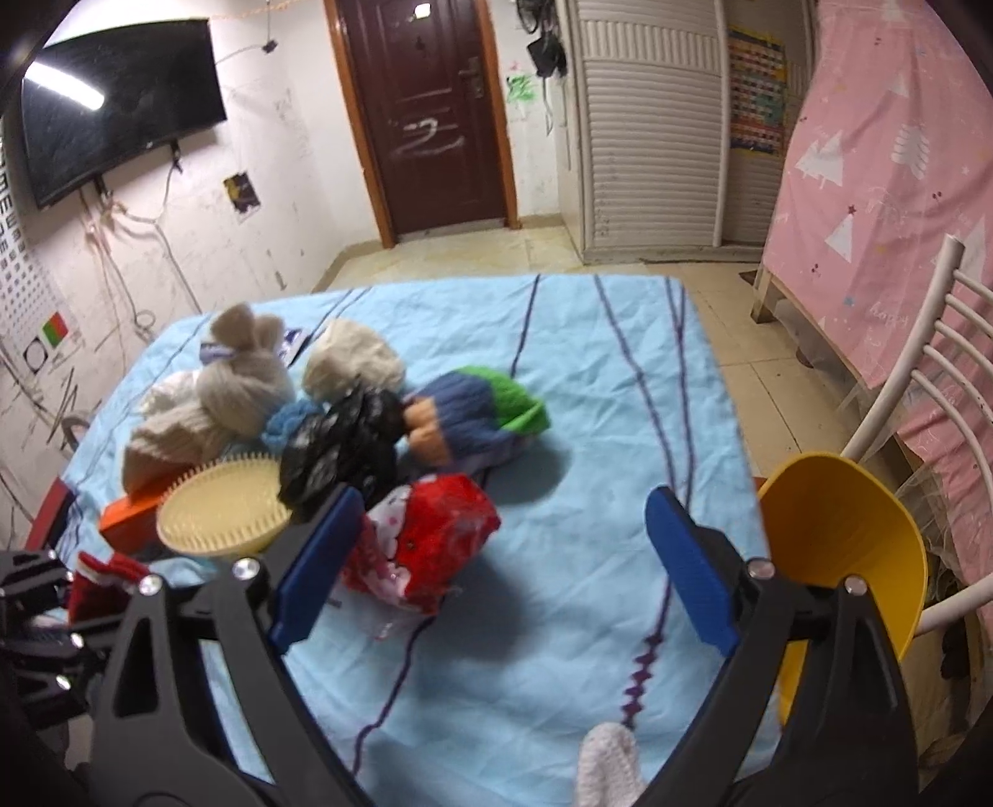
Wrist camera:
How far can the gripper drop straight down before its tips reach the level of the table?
~2.3cm.
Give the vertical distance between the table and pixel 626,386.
~0.0cm.
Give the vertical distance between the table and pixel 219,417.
~3.6cm.
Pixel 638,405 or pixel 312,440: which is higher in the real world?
Pixel 312,440.
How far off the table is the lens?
~13.9cm.
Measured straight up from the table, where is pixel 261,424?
~2.1cm.
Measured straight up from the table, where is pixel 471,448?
~2.1cm.
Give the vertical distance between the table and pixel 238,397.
~3.9cm.
